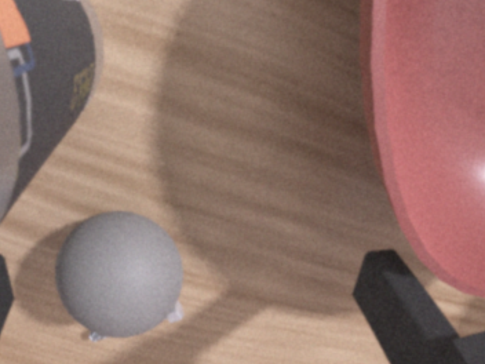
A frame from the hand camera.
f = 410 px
**Question:** Between the ball at (119, 273) and the point at (164, 150), which is nearer the lens?
**Answer:** ball at (119, 273)

**Question:** Between the point at (175, 47) and the point at (346, 240), which is nearer the lens?
**Answer:** point at (175, 47)

**Question:** Between the point at (358, 329) and the point at (441, 236), which is nearer the lens?
**Answer:** point at (441, 236)

**Question:** Let me know the depth of the point at (245, 27). Use cm. Digits only.
**Answer:** 11.7

**Question:** The point at (214, 188) is how far from the camera? Use cm. Digits only.
**Answer:** 13.6

**Question:** What's the straight distance from the ball at (119, 273) over to the point at (214, 188)? Use cm. Digits only.
**Answer:** 4.6

